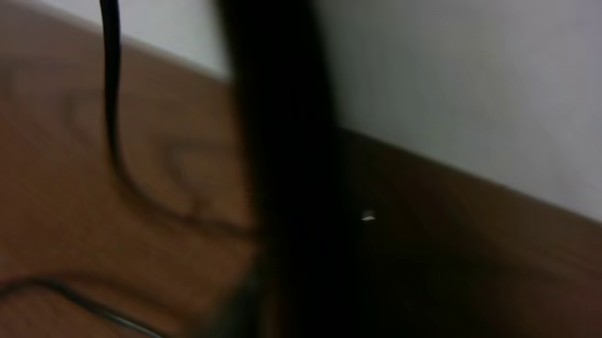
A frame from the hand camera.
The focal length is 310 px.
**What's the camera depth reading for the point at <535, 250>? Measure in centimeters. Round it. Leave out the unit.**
22

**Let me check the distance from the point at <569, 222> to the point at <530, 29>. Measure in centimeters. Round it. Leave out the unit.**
16

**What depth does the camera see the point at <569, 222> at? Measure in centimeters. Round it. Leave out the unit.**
24

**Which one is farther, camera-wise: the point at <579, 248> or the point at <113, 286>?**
point at <579, 248>

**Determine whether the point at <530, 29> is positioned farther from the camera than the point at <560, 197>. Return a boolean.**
False

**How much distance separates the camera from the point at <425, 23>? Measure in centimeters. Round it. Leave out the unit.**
20

